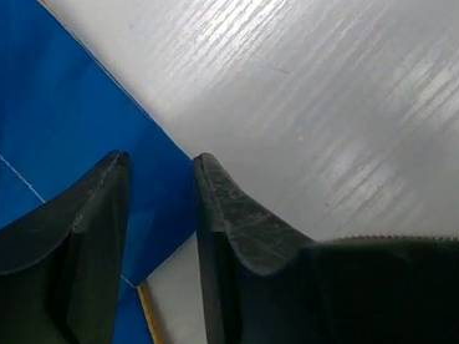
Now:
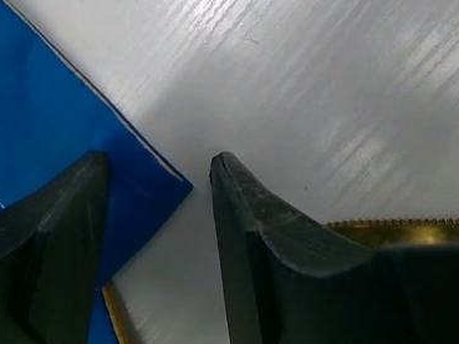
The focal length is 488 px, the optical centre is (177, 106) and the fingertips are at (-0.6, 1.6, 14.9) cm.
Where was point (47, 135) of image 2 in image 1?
[96, 146]
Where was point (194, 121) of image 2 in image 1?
[229, 140]
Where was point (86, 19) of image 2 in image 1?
[135, 45]
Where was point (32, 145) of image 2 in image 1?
[83, 155]
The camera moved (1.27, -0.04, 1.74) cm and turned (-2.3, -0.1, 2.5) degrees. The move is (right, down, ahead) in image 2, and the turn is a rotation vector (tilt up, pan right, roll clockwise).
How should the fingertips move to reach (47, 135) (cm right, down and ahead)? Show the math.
Match in image 1: (96, 146)
Lens distortion: small
With the camera's turn undone = (96, 146) rotated by (2.3, 0.1, -2.5) degrees = (98, 130)
Disparity in x = 98 - 47 = 51 px
Pixels from centre = 98 - 177 = -79 px
Depth = (focal length * move right - pixels from centre * move ahead) / disparity = (488 * 1.27 - (-79) * 1.74) / 51 = (619.76 - (-137.46)) / 51 = 757.22 / 51 = 14.8 cm
Right of the camera = (x - centre x) * depth / focal length = (47 - 177) * 14.8 / 488 = -3.9 cm
Down from the camera = (y - centre y) * depth / focal length = (135 - 106) * 14.8 / 488 = 0.9 cm
Offset = (right, down, depth) - fingertips = (-3.9, 0.9, 14.8) - (-0.6, 1.6, 14.9) = (-3.3, -0.7, -0.1) cm
Is that point where the fingertips would close? maybe
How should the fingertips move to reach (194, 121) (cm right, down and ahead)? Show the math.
Match in image 1: (229, 140)
Lens distortion: small
With the camera's turn undone = (229, 140) rotated by (2.3, 0.1, -2.5) degrees = (231, 118)
Disparity in x = 231 - 194 = 37 px
Pixels from centre = 231 - 177 = 54 px
Depth = (focal length * move right - pixels from centre * move ahead) / disparity = (488 * 1.27 - 54 * 1.74) / 37 = (619.76 - 93.96) / 37 = 525.8 / 37 = 14.2 cm
Right of the camera = (x - centre x) * depth / focal length = (194 - 177) * 14.2 / 488 = 0.5 cm
Down from the camera = (y - centre y) * depth / focal length = (121 - 106) * 14.2 / 488 = 0.4 cm
Offset = (right, down, depth) - fingertips = (0.5, 0.4, 14.2) - (-0.6, 1.6, 14.9) = (1.1, -1.2, -0.7) cm
Is that point where the fingertips would close? maybe
